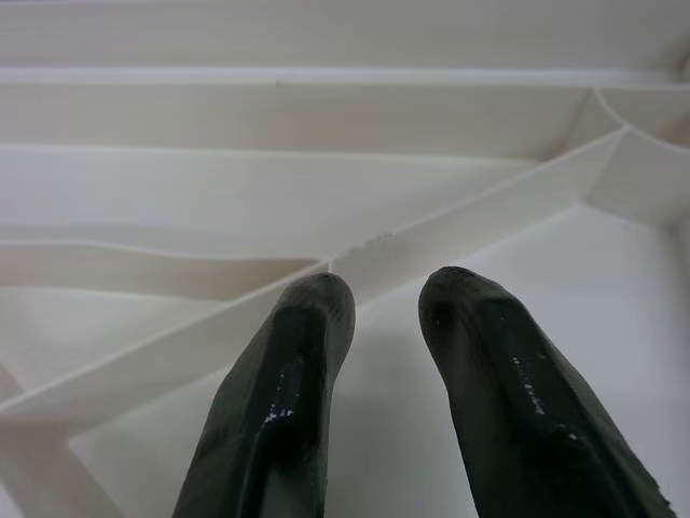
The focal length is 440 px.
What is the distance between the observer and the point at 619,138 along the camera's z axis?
14.8 centimetres

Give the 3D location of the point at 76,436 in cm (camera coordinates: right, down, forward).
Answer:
(-7.8, 5.1, 12.3)

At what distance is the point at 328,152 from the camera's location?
190mm

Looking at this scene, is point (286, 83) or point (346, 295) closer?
point (346, 295)

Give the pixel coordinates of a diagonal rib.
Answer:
(465,220)

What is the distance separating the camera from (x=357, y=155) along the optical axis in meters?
0.189

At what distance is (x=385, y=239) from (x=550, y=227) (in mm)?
71

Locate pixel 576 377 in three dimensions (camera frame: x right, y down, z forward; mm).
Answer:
(34, 17, 64)

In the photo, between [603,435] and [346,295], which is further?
[346,295]

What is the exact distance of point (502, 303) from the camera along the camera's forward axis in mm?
72

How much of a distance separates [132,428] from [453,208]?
0.381ft

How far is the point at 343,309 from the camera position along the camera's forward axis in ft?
0.281

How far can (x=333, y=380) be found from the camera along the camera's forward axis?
0.241ft

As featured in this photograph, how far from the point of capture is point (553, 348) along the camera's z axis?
0.066 meters

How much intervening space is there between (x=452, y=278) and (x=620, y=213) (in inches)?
4.02

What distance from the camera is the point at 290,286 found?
0.292ft

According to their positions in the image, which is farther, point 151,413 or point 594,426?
point 151,413
